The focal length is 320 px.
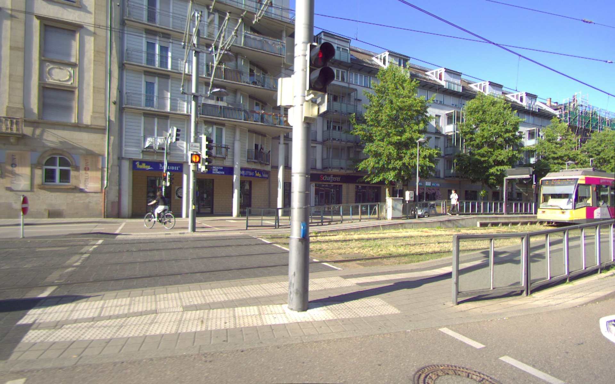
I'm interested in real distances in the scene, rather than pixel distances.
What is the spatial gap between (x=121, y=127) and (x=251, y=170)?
9917 millimetres

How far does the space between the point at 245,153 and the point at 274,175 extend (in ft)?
15.6

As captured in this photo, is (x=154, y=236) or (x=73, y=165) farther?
(x=73, y=165)

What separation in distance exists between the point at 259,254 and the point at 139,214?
65.6ft

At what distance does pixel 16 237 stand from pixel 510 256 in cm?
1532

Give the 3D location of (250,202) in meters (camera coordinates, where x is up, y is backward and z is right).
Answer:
(-0.70, -29.10, -5.47)

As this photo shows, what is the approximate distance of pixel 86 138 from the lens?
19.8 m

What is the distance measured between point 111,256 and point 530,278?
9.15m

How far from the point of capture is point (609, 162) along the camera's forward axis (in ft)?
159

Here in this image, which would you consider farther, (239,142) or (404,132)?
(404,132)

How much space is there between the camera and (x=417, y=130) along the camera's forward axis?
2939 cm

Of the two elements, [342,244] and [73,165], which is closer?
[342,244]

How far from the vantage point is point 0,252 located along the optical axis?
775 centimetres

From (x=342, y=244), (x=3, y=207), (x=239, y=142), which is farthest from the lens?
(x=239, y=142)

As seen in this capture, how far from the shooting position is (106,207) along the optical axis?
20315 mm

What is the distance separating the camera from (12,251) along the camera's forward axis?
7987 millimetres

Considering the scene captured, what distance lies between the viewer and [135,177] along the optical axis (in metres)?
24.7

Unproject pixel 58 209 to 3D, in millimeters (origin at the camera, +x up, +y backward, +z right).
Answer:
(-889, -19144, -15252)

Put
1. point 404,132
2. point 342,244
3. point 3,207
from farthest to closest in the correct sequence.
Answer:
point 404,132 → point 3,207 → point 342,244

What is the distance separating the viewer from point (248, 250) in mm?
8680

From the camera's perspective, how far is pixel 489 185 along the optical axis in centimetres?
3802

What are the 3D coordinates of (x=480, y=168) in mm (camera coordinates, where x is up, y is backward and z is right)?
(2765, -35586, 19272)

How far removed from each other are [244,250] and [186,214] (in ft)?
52.4
